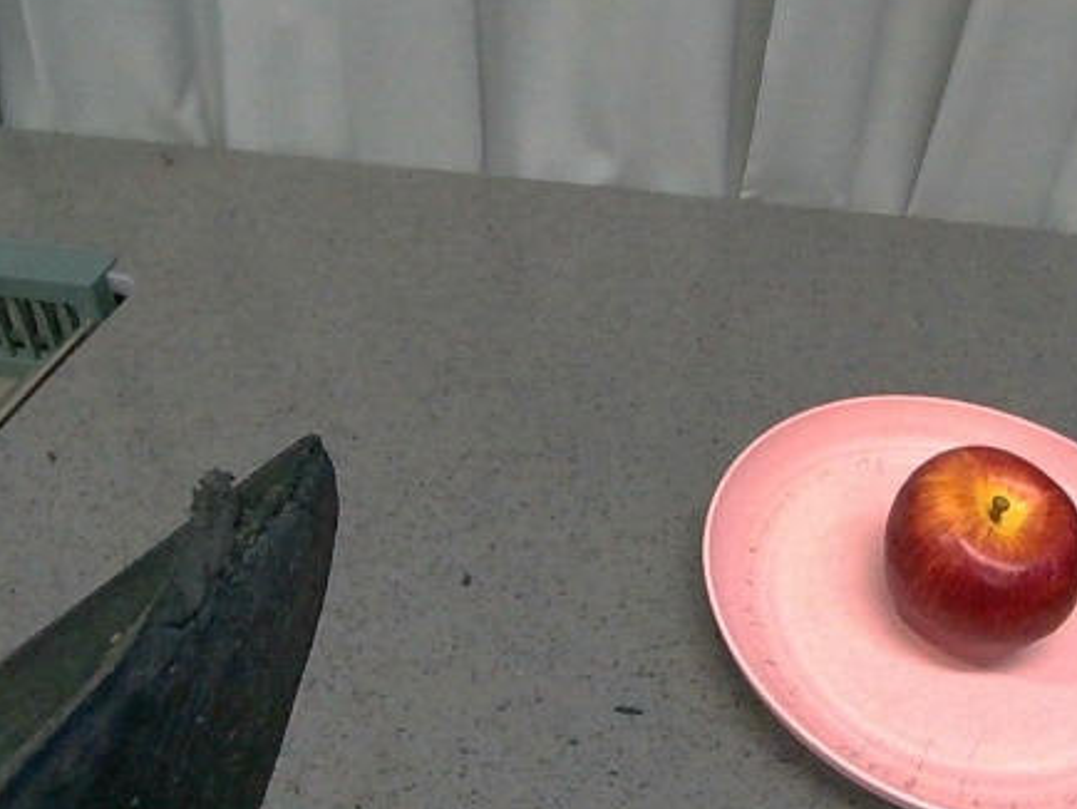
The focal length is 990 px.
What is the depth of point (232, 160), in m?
0.76
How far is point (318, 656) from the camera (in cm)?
40.2
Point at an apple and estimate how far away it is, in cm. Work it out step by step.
Pixel: (983, 549)
Endpoints: (938, 645), (1029, 463)
Span in pixels = √((1029 - 938)² + (645 - 463)²) = 203 px
Real span ≈ 8.3 cm
Distance = focal length × real span / span in pixels = 990 × 8.3 / 203 = 40.5 cm
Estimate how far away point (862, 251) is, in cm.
70.0
